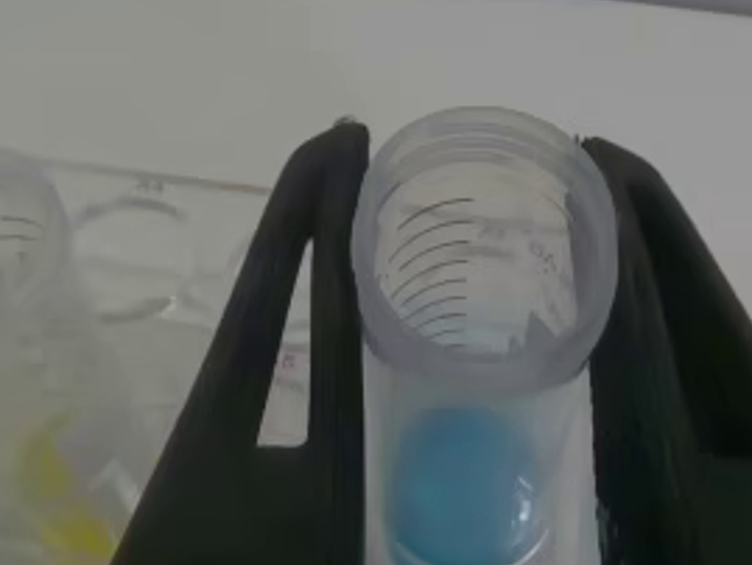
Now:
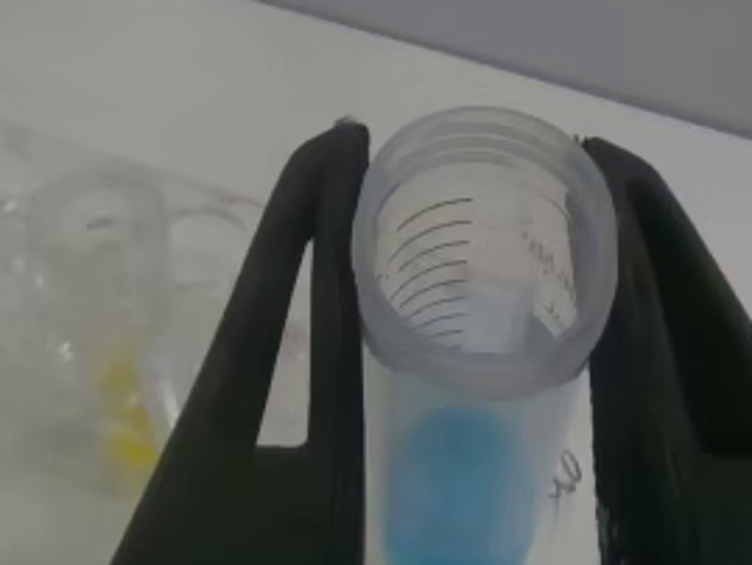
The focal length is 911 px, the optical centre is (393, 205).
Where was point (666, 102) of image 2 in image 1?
out of view
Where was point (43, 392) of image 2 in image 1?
out of view
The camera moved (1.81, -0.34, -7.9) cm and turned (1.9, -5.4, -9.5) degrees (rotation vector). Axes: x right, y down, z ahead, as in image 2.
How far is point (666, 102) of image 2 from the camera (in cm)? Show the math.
In image 1: out of view, so can't triangulate
Depth: about 42.0 cm
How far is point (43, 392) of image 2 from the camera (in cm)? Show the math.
In image 1: out of view, so can't triangulate
Depth: about 29.7 cm
